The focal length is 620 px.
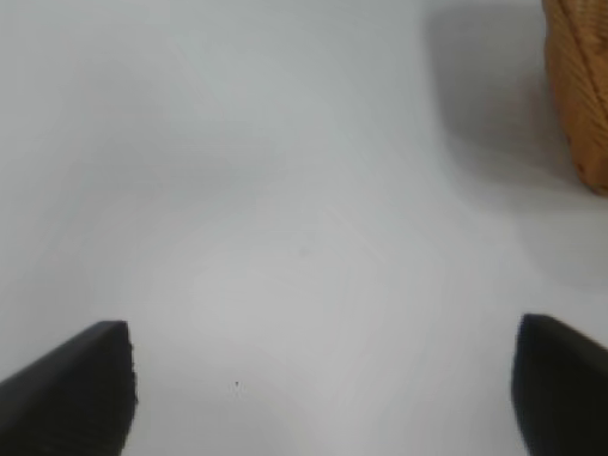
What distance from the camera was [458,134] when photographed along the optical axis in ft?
1.512

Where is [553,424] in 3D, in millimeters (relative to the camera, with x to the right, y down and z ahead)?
(43, 34, 105)

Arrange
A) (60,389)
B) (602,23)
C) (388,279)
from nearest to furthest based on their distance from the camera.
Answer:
(60,389) → (388,279) → (602,23)

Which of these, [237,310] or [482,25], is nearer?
[237,310]

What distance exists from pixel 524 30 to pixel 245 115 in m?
0.249

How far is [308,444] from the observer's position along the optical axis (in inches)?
13.41

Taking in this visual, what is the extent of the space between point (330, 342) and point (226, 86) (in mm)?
225

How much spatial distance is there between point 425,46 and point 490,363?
0.273 m

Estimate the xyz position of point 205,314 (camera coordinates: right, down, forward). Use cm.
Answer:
(-6.0, 5.3, 38.3)

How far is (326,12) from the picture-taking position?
1.739 feet

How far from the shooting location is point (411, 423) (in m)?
0.347

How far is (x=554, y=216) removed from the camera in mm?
422

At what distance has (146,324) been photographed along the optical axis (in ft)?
1.244

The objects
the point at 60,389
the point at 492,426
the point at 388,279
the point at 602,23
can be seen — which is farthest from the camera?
the point at 602,23

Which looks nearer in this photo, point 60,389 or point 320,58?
point 60,389

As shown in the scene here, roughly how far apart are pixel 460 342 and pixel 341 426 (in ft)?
0.291

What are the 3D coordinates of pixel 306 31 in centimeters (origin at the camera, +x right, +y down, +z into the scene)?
(0.3, -16.4, 51.8)

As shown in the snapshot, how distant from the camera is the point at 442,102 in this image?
47.8 cm

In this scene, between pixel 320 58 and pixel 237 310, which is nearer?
pixel 237 310

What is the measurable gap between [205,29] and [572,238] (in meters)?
0.332

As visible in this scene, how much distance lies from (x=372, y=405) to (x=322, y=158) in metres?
0.182

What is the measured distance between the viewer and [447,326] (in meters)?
0.378

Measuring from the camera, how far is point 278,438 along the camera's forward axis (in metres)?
0.342
